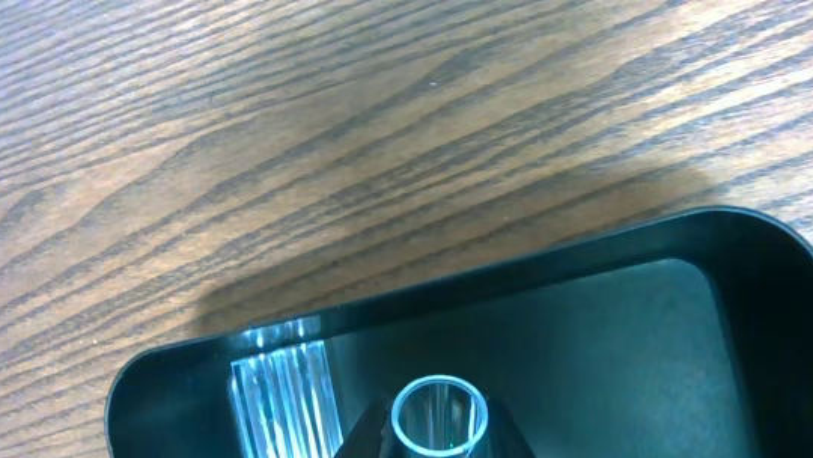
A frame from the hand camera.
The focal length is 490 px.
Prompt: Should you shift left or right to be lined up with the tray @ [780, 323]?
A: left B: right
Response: B

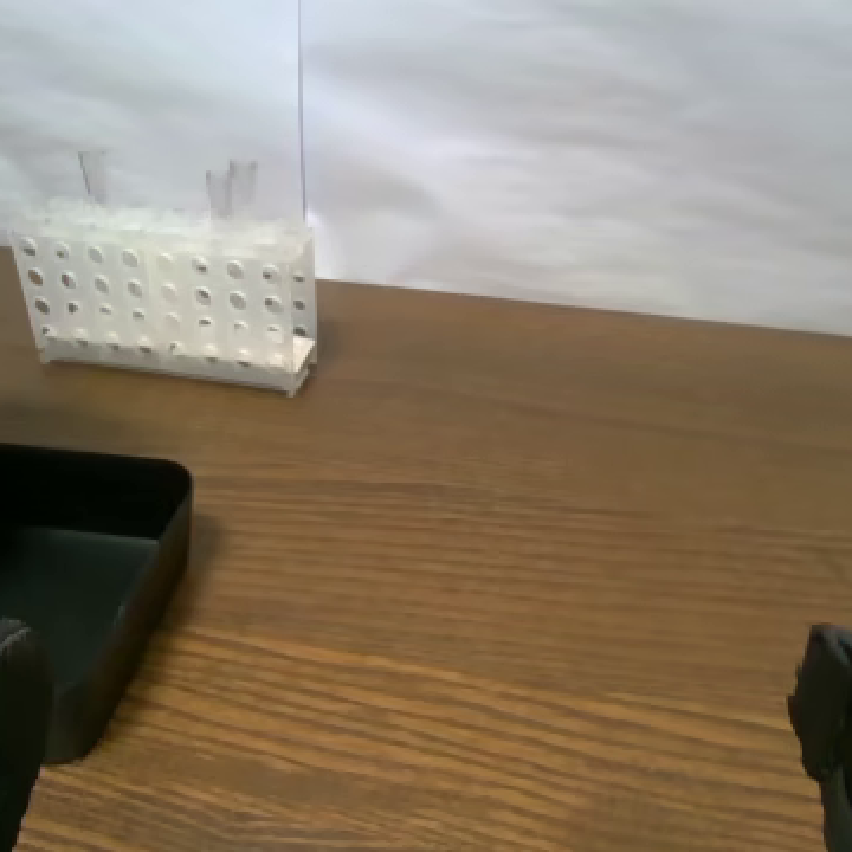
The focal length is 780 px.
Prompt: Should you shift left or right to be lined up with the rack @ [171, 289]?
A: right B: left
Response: B

